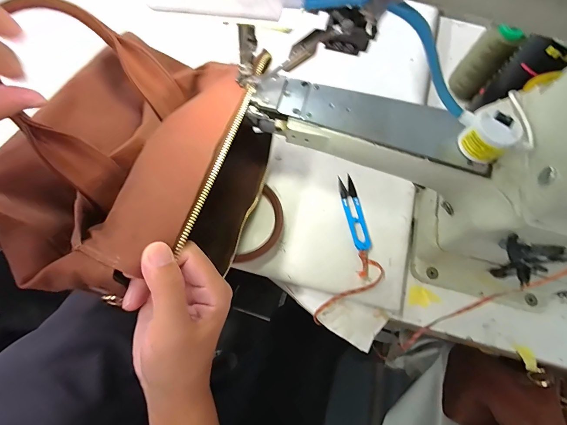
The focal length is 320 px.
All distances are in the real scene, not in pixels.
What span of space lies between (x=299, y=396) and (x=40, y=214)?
0.397 meters

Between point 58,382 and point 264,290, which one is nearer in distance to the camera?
point 58,382

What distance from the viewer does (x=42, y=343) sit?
0.395 metres

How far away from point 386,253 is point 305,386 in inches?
9.37

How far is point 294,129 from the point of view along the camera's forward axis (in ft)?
0.964

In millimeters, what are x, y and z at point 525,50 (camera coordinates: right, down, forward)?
(287, -192, 378)

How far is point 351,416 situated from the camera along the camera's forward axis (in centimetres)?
110.5

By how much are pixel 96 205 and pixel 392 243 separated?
12.27 inches

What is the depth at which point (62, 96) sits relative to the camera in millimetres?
285

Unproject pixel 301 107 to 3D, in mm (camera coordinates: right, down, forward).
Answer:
(16, -95, 287)

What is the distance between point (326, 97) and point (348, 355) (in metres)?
1.091

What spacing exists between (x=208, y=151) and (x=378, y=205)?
0.234m

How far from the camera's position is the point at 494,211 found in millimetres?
278

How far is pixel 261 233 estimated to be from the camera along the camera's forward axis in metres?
0.392

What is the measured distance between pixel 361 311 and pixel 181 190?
0.841 ft

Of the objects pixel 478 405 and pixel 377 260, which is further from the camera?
pixel 478 405

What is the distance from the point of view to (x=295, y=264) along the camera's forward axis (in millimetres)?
371

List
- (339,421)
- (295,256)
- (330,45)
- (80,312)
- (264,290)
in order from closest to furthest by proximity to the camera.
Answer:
(330,45)
(295,256)
(80,312)
(264,290)
(339,421)

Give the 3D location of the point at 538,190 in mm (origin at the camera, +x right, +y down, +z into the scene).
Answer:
(205, -17, 256)

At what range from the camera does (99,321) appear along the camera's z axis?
0.415 m

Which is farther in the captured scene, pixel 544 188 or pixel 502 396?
pixel 502 396

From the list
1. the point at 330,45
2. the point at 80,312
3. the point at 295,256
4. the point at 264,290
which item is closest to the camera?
the point at 330,45

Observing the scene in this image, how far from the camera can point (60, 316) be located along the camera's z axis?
413 mm
